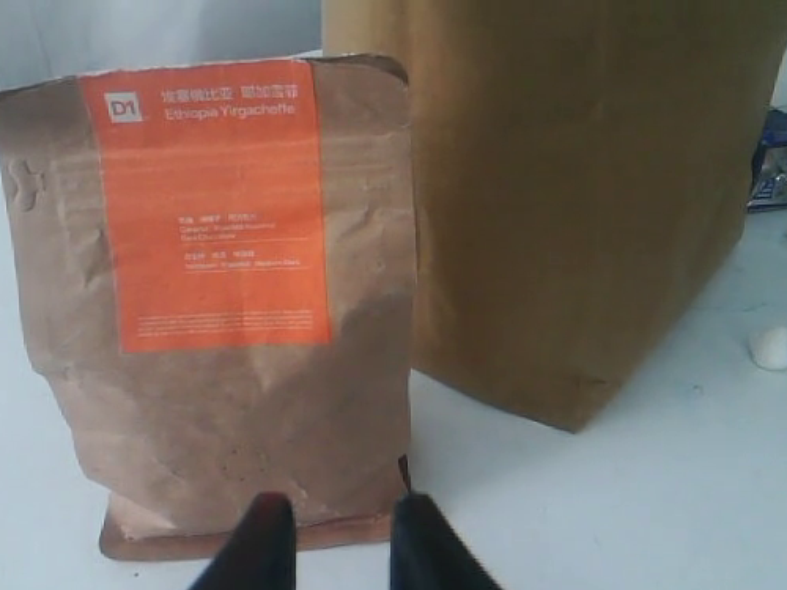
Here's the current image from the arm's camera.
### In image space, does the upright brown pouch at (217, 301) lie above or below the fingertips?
Above

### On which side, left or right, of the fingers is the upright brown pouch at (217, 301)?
Left

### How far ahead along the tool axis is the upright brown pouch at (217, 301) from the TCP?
Approximately 12.8 centimeters

